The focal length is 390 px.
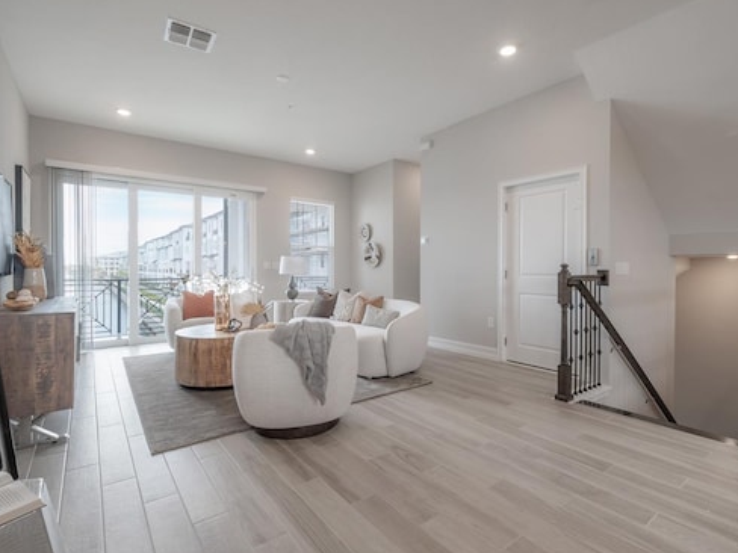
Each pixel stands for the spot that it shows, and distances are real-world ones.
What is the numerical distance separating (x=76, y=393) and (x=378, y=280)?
453cm

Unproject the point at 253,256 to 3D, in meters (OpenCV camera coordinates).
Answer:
(-1.88, -0.33, 6.55)

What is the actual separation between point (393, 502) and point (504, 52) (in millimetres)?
3537

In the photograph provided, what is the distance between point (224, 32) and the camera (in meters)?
3.18

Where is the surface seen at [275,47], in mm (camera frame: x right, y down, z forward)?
(-775, -1937, 3369)

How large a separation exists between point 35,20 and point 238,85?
5.04ft

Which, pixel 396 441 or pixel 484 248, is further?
pixel 484 248

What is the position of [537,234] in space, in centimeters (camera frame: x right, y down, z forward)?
(188, -46, 428)

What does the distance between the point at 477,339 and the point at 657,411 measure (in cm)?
205

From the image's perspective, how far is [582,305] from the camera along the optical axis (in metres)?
3.60

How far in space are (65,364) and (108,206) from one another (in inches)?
145

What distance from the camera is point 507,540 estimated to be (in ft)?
5.21

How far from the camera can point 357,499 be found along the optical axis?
190cm

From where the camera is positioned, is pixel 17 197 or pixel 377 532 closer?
pixel 377 532

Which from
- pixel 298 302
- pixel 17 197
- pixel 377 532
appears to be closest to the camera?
pixel 377 532

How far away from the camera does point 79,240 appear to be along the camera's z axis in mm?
5262

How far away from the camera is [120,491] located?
203cm

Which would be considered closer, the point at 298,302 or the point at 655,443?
the point at 655,443

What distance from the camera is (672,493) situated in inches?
74.1

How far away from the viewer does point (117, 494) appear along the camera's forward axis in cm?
200

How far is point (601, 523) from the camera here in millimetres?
1674

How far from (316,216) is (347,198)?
2.29 ft

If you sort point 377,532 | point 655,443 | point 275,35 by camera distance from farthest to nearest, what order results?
point 275,35
point 655,443
point 377,532
